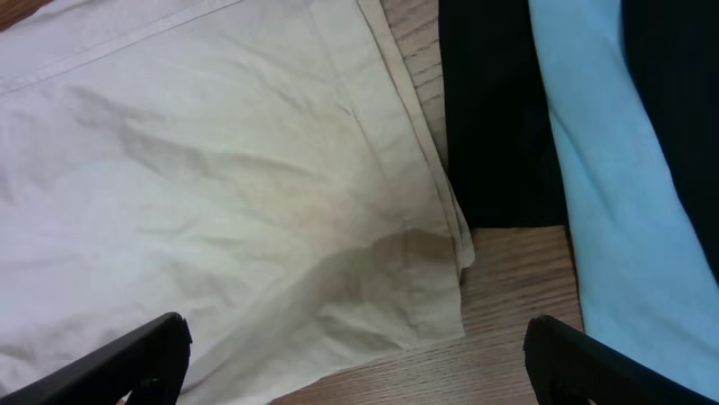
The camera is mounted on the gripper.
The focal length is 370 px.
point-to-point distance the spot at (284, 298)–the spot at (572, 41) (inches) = 9.3
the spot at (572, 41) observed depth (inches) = 7.3
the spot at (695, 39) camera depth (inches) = 6.7
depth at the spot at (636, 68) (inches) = 7.1
